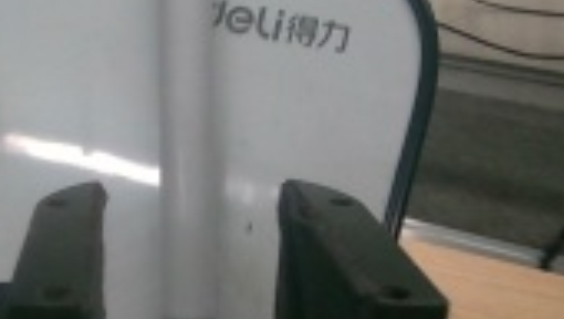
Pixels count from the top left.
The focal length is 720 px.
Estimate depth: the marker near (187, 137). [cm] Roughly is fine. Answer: 14cm from the camera.
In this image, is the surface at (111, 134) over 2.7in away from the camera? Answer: yes
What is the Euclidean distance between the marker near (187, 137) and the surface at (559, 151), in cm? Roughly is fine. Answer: That's roughly 152cm.
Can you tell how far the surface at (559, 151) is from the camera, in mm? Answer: It's 1556mm away.
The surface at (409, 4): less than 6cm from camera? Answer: no
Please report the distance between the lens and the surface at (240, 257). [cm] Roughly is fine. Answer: It's 14cm away.
